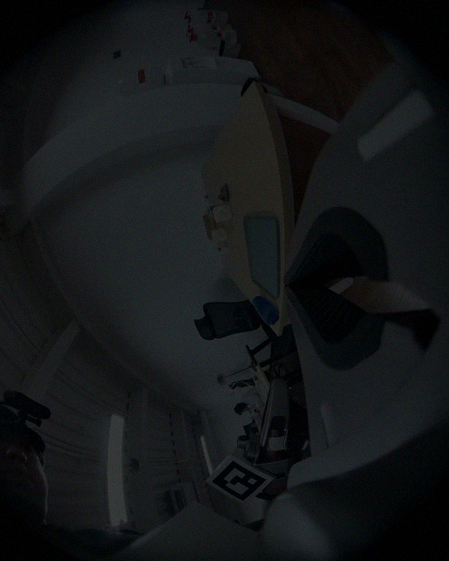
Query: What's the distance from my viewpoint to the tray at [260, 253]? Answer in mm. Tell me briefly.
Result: Depth: 570 mm.
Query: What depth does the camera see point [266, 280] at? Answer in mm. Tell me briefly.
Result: Close to 591 mm.
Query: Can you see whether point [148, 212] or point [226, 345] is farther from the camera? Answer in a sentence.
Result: Point [226, 345] lies farther out.
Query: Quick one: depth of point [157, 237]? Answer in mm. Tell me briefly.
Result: About 1091 mm from the camera.
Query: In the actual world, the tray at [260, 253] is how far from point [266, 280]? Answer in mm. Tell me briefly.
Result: Looks like 127 mm.
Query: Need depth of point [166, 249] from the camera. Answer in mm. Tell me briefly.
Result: Around 1160 mm.
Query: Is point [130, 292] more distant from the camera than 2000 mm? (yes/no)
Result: no
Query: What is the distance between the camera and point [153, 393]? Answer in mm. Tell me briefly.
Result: 1922 mm, roughly.
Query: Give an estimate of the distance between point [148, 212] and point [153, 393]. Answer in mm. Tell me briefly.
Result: Close to 2998 mm.
